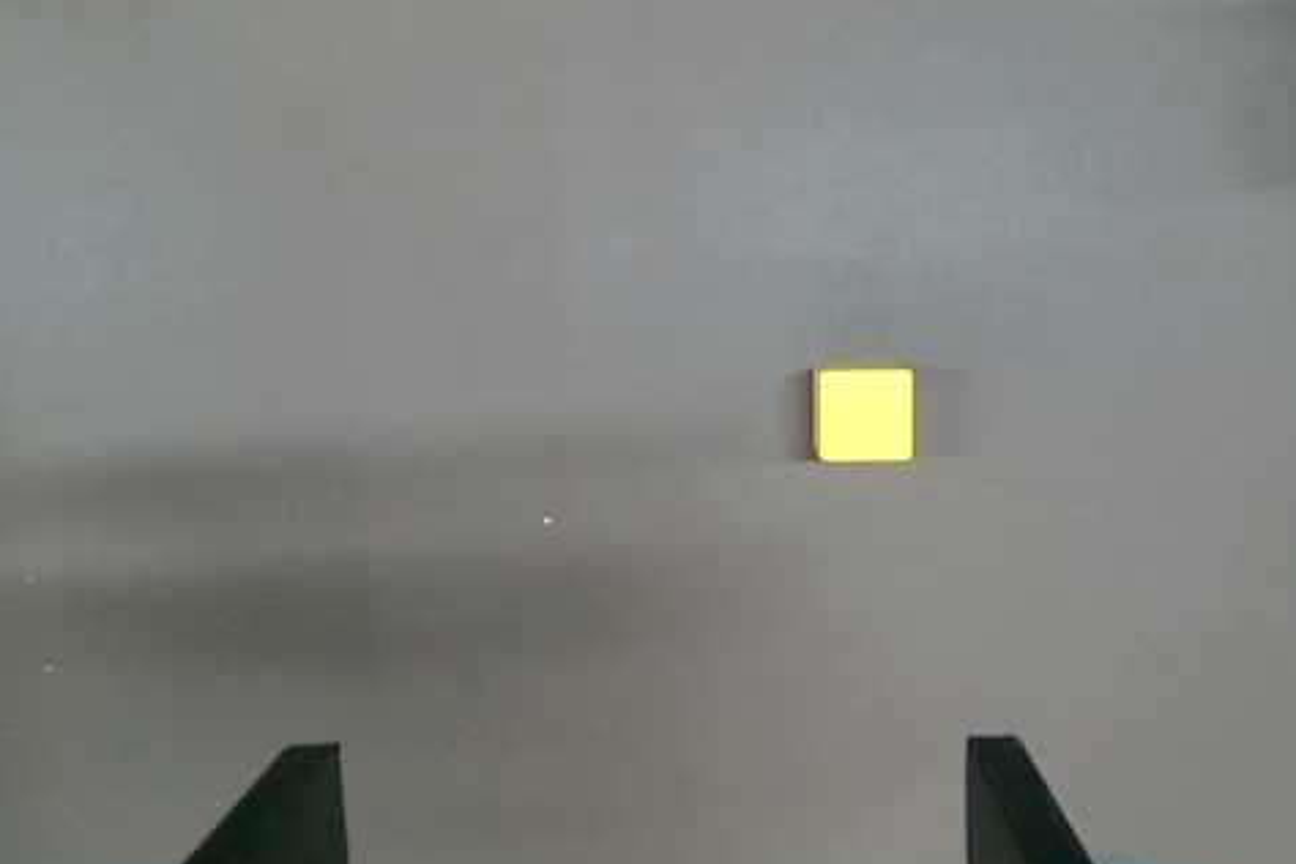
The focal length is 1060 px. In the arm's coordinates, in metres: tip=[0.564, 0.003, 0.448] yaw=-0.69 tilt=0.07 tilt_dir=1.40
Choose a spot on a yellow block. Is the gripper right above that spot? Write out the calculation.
Yellow block: at (862, 411)
Where the gripper would land: (727, 433)
Error right in the image ≈ 0.073 m
Error up in the image ≈ 0.016 m
Image right, in the arm's axes = (cos(yaw), sin(yaw)) = (cos(-0.69), sin(-0.69)) = (0.771, -0.637)
Image up, in the arm's axes = (-sin(yaw), cos(yaw)) = (0.637, 0.771)
Move = error right · image right + error up · image up = 0.073 · (0.771, -0.637) + 0.016 · (0.637, 0.771) = (0.066, -0.034) m
Target = tip + move = (0.564, 0.003) + (0.066, -0.034) = (0.630, -0.031) m
Length of the move = √(0.066² + (-0.034)²) = 0.074 m
Lined up (within 0.02 m)? 0.074 ≥ 0.02, so no
